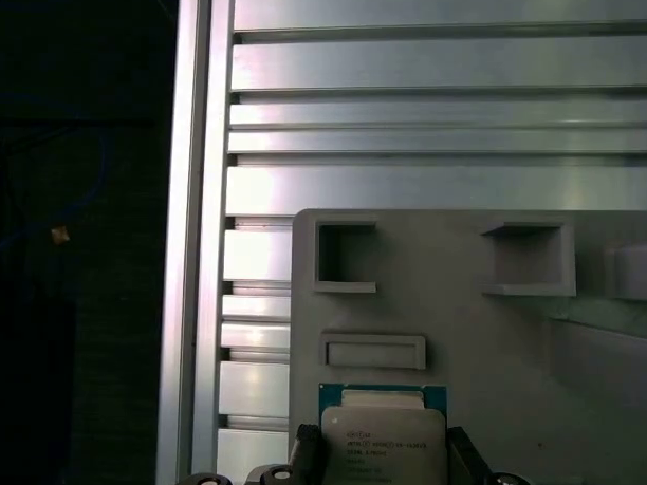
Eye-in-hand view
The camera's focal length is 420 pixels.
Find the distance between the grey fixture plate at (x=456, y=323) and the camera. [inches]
9.2
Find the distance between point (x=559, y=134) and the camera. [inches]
9.6
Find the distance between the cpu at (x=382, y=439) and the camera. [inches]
4.9
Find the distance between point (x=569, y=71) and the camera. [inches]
9.7
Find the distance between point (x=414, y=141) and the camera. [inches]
9.9
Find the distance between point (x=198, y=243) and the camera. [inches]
10.1
